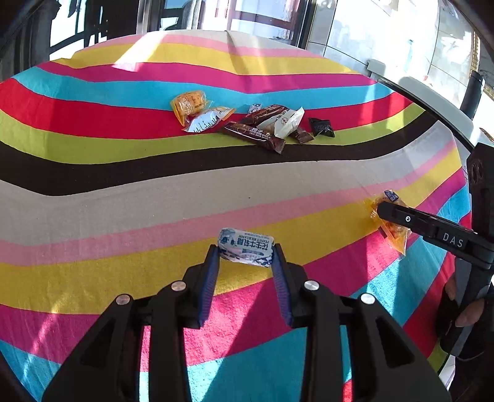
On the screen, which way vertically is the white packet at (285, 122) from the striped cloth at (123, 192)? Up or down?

Up.

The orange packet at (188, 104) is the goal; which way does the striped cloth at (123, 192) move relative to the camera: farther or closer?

Farther.

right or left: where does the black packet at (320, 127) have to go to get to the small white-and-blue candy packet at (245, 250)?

Left.

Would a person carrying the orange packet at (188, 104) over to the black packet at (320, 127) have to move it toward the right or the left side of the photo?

Right.

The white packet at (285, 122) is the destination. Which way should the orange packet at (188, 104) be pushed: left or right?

Right.

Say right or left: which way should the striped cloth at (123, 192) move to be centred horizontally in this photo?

Right.

